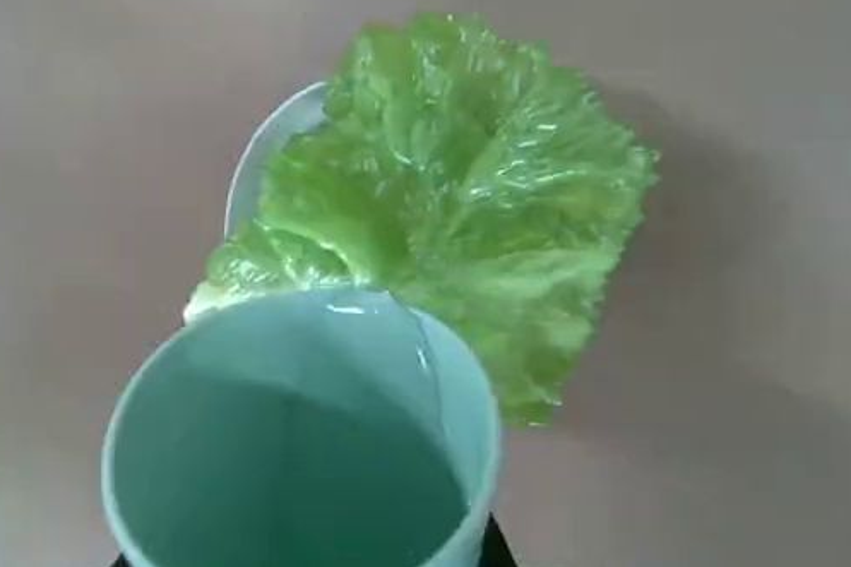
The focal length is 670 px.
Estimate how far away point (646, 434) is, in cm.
23.6
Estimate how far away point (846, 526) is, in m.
0.21
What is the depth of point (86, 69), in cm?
34.4
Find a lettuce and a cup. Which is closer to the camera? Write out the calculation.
Lettuce: at (470, 184), depth: about 19.2 cm
Cup: at (302, 449), depth: about 15.6 cm
Depths: 15.6 < 19.2
Answer: cup
